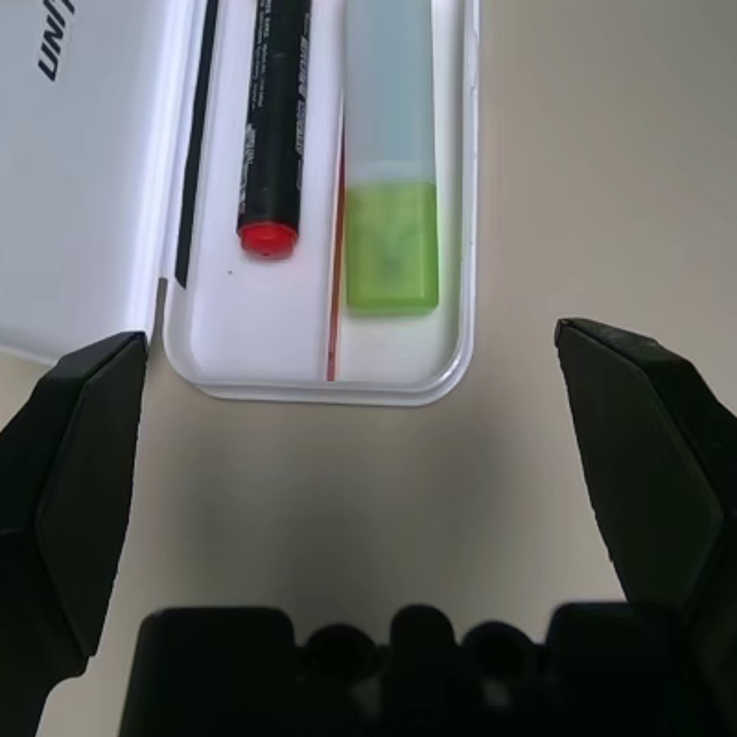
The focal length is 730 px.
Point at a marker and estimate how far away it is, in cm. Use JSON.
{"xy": [273, 142], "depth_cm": 21.6}
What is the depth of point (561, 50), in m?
0.219
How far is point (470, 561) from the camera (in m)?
0.185
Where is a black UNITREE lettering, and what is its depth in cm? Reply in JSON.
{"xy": [58, 4], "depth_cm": 18.8}
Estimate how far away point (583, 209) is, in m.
0.204
